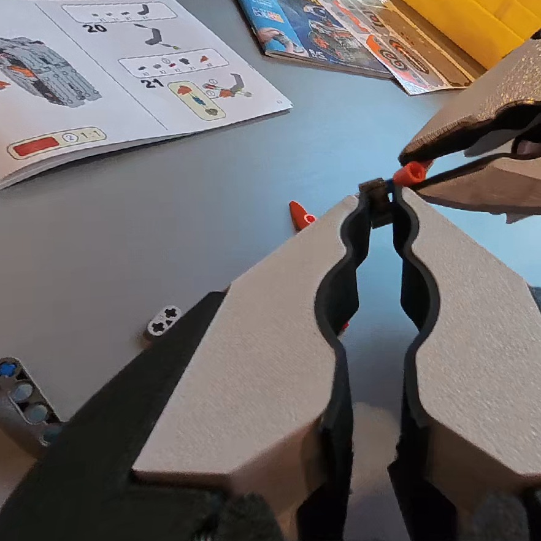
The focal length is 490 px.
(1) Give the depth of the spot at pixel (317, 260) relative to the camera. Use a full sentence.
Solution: Along the camera's viewing axis, the spot at pixel (317, 260) is 10.4 centimetres out.
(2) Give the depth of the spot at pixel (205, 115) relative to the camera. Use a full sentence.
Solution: The distance from the camera to the spot at pixel (205, 115) is 30.0 centimetres.
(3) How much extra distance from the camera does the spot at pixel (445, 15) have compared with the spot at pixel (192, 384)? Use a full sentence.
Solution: The depth of the spot at pixel (445, 15) exceeds that of the spot at pixel (192, 384) by 43.7 centimetres.
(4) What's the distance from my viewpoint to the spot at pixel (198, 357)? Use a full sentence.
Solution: The spot at pixel (198, 357) is at a depth of 8.7 centimetres.
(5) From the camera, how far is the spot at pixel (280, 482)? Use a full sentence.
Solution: From where the picture was taken, the spot at pixel (280, 482) is about 7.2 centimetres away.
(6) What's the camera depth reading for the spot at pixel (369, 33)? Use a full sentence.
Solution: Seen from the camera, the spot at pixel (369, 33) lies at a depth of 45.4 centimetres.
